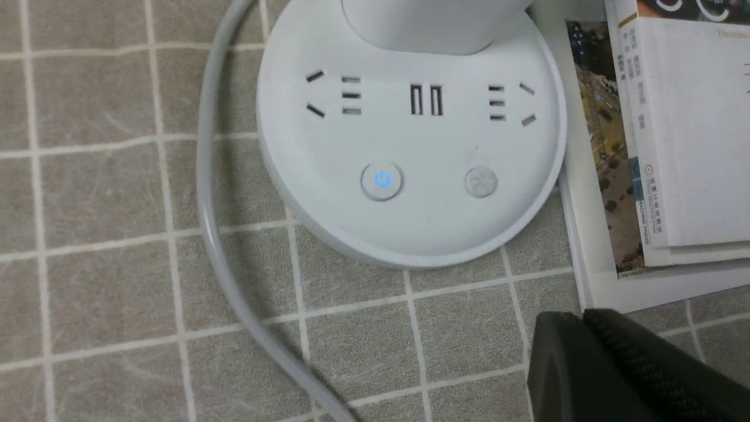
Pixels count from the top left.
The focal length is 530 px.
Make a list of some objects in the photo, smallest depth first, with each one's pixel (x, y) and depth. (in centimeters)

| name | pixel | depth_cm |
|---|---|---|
| white round power strip | [388, 158] | 20.7 |
| white book | [653, 256] | 23.9 |
| white book | [688, 79] | 24.3 |
| white book | [599, 283] | 25.0 |
| magazine | [590, 43] | 27.1 |

